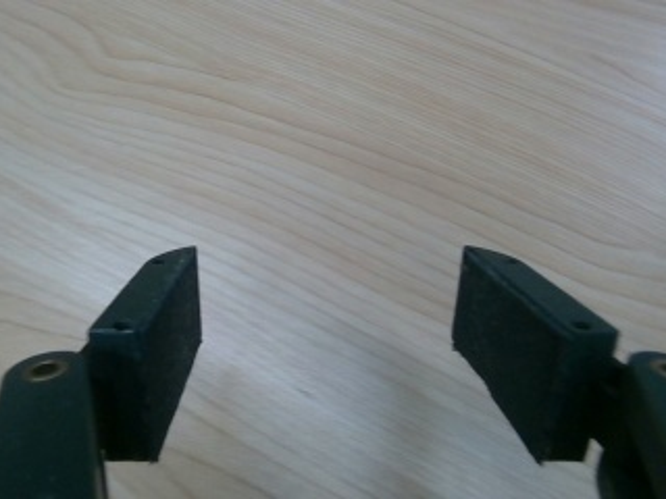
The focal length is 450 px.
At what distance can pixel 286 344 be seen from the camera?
0.434 feet

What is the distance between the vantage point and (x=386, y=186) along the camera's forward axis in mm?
165

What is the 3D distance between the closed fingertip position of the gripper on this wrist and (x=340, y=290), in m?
0.03

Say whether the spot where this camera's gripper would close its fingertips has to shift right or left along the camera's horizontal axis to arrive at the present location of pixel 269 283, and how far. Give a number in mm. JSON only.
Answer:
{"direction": "left", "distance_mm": 18}

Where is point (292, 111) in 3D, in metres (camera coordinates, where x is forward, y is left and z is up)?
(0.181, 0.017, 0.056)

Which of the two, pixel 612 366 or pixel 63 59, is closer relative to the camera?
pixel 612 366

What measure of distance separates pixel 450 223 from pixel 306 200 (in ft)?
0.16

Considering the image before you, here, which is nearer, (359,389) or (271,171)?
(359,389)

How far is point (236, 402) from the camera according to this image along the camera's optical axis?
0.12 metres

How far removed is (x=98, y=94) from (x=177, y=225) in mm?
78

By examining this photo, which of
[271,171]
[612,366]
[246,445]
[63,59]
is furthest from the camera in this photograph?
[63,59]

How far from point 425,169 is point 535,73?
77 millimetres

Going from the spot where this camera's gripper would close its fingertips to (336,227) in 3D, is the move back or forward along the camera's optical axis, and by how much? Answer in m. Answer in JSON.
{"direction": "forward", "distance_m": 0.042}

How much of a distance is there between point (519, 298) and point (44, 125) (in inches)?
7.10

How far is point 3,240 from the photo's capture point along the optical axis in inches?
5.60

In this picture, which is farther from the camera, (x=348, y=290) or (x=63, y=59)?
(x=63, y=59)

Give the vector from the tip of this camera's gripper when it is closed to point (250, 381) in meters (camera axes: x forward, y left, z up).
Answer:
(0.014, 0.021, -0.031)

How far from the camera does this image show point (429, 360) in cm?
13.4

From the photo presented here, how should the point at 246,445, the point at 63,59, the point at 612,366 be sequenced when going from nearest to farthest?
the point at 612,366
the point at 246,445
the point at 63,59

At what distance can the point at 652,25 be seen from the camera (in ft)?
0.73

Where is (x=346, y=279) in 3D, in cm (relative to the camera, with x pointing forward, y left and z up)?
(14.5, -0.4, -1.0)

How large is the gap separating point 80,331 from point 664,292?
7.13 inches

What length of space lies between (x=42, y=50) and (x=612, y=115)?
24.5 centimetres

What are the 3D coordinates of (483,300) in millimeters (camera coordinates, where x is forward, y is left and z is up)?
(91, -29, -10)

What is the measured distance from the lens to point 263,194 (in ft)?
0.52

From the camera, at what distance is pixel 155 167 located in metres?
0.16

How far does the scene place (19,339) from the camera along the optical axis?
0.13 meters
